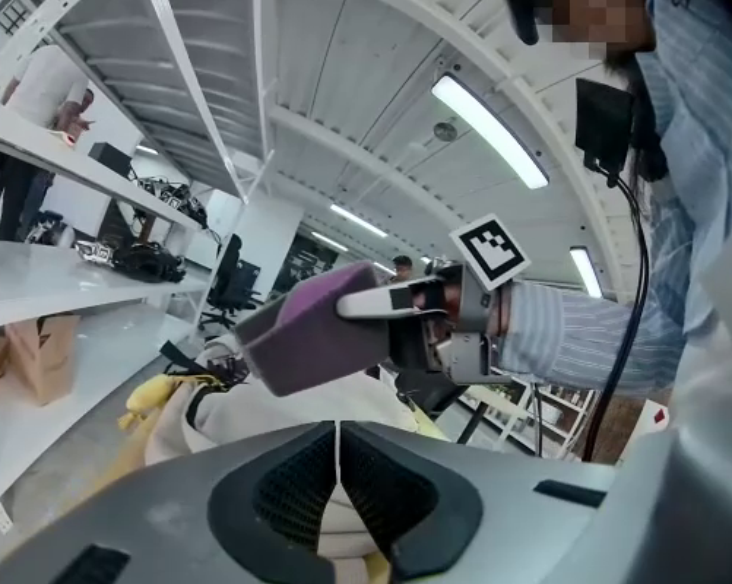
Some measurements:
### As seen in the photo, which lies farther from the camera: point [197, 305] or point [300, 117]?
Point [300, 117].

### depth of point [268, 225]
About 503.2 cm.

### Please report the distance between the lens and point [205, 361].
About 27.8 cm.

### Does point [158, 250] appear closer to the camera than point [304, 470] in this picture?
No.

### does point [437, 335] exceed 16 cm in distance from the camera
Yes.

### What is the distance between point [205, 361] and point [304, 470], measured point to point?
About 31.0 cm.

